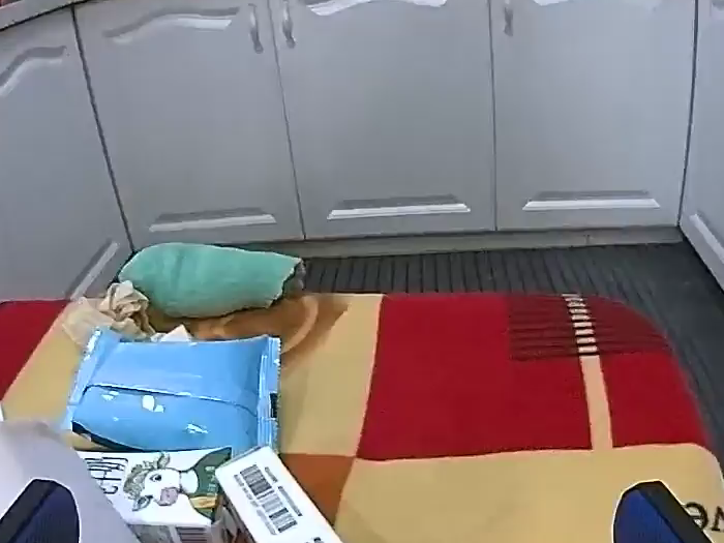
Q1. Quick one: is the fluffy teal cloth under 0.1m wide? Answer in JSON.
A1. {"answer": true}

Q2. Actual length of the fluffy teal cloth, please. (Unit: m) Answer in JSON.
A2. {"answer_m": 0.126}

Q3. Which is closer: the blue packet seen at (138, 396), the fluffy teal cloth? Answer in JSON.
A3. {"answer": "blue packet"}

